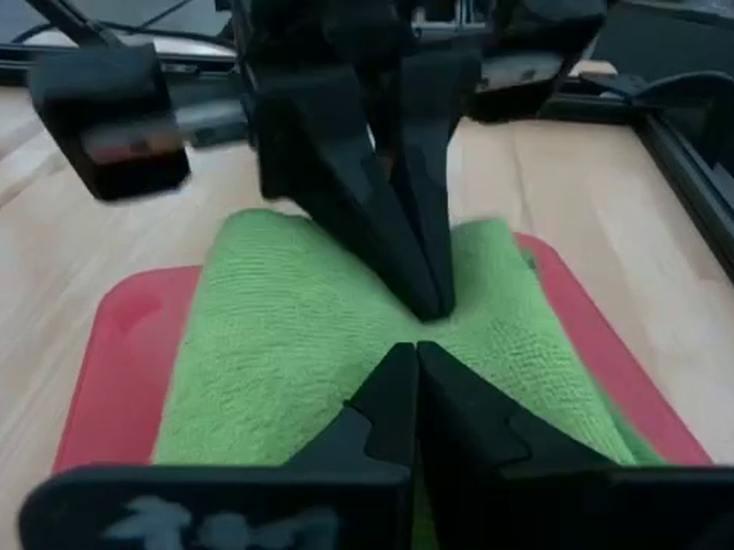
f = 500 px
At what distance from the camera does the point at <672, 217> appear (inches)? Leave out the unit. 13.9
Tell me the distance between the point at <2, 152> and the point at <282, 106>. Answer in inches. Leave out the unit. 15.5
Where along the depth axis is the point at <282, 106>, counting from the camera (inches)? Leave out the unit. 5.7
